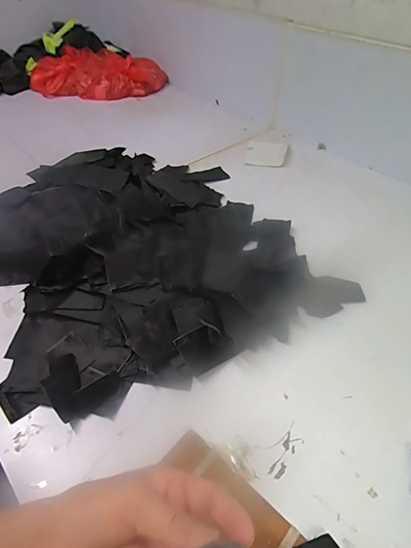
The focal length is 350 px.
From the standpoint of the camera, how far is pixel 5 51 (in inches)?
47.89

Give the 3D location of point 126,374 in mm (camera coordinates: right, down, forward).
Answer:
(-100, 127, 445)

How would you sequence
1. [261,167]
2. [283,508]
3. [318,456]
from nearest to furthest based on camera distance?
[283,508]
[318,456]
[261,167]

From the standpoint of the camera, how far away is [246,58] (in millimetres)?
1008

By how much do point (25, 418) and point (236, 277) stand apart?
316 mm

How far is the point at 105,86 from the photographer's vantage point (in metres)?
1.13

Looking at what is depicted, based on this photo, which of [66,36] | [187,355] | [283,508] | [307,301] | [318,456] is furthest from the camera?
[66,36]

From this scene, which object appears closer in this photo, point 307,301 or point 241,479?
point 241,479

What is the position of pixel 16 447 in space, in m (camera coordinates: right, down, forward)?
(-0.212, 0.195, 0.392)

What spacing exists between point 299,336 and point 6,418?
381mm

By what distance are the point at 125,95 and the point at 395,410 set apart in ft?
3.82

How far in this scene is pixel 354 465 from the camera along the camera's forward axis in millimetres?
379

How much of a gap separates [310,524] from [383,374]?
0.667ft

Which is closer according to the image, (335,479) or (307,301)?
(335,479)

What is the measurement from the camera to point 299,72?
3.108 feet

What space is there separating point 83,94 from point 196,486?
1.27 metres

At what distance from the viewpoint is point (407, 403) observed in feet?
1.39

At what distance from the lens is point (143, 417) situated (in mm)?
415

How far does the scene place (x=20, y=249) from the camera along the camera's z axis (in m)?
0.56

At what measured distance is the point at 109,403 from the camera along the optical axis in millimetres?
421

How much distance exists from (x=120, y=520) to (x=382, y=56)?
3.505 feet

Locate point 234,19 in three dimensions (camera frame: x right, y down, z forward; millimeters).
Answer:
(81, -714, 980)

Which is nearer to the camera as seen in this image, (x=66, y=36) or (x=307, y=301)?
(x=307, y=301)
